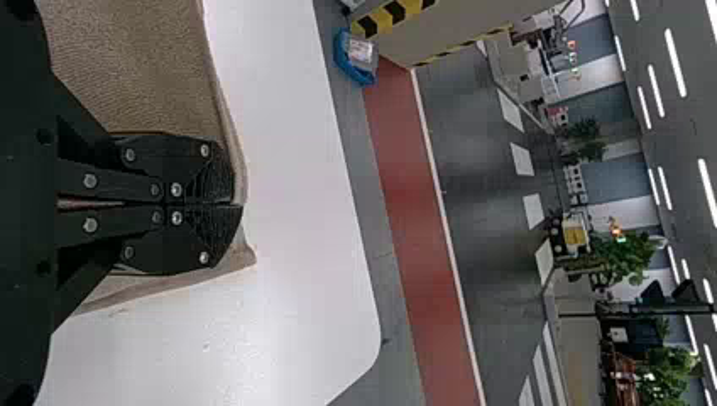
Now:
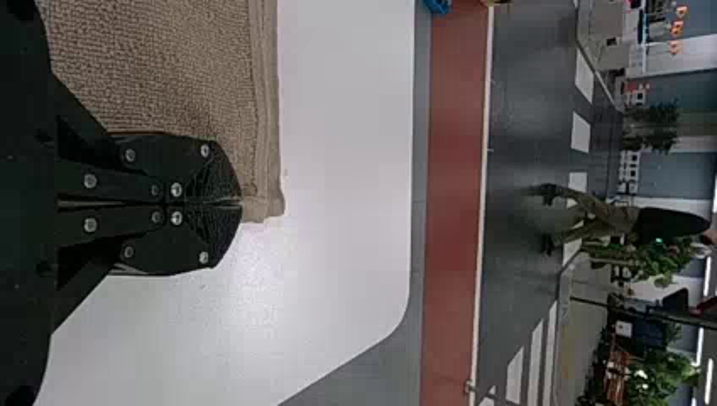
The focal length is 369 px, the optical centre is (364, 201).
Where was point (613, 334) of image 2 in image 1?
[610, 342]
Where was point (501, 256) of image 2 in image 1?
[480, 289]
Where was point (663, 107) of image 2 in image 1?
[585, 122]
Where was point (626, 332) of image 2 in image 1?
[622, 337]
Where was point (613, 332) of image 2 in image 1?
[610, 340]
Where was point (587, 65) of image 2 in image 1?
[510, 100]
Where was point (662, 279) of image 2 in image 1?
[634, 277]
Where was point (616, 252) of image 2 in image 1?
[586, 261]
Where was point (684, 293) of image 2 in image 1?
[656, 285]
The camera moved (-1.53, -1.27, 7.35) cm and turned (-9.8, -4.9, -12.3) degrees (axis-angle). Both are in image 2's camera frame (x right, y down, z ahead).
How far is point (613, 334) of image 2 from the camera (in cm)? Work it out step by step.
Match in image 1: (610, 342)
Lens distortion: small
Corrected for the turn = (610, 342) rotated by (9.8, 4.9, 12.3) degrees = (611, 331)
Parallax in y = 331 - 334 = -3 px, too small to triangulate
Depth by eye ≈ 1118.7 cm
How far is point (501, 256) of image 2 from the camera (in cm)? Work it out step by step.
Match in image 1: (480, 289)
Lens distortion: small
Corrected for the turn = (480, 289) rotated by (9.8, 4.9, 12.3) degrees = (496, 252)
Parallax in x = 496 - 501 = -5 px, too small to triangulate
Depth by eye ≈ 329.1 cm
